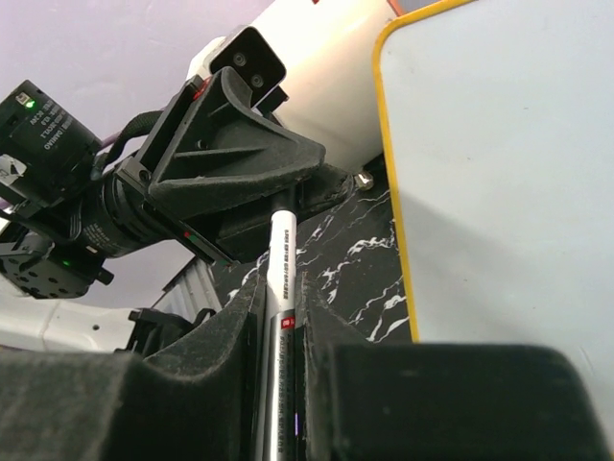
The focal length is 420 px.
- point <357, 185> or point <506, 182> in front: point <506, 182>
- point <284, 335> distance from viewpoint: 121 millimeters
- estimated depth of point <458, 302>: 282 millimeters
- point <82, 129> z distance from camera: 248 millimeters
